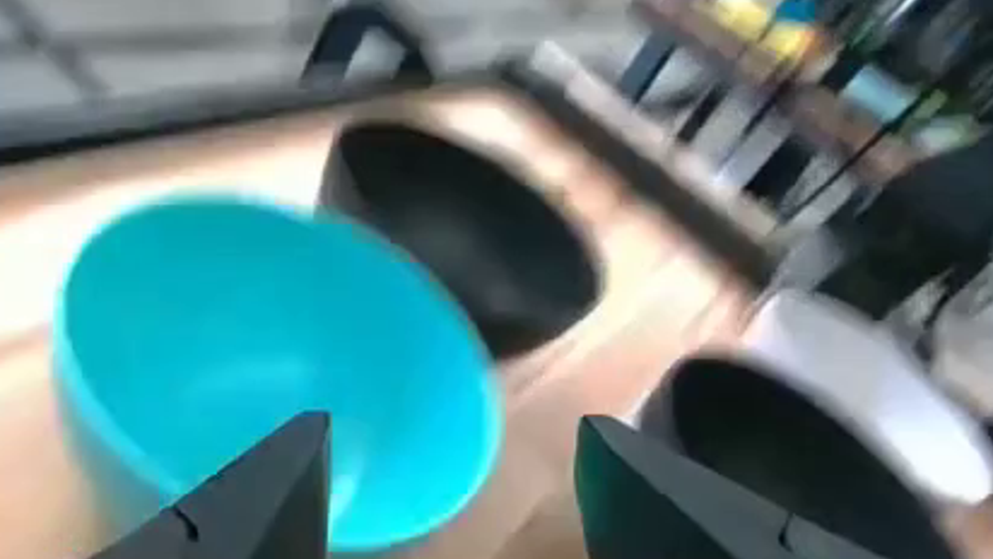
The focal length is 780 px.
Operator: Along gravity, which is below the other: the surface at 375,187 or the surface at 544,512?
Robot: surface at 544,512
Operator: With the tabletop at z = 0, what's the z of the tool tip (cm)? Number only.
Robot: 17.4
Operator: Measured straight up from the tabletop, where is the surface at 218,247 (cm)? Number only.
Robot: 5.7
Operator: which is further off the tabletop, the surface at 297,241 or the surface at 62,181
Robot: surface at 297,241
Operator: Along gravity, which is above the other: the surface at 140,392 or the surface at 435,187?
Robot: surface at 435,187
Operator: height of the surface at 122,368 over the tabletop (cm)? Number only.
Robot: 2.9
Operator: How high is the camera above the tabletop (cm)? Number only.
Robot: 24.8
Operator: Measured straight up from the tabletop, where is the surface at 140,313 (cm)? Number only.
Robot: 4.0
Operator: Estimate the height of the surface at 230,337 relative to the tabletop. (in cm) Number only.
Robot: 2.5
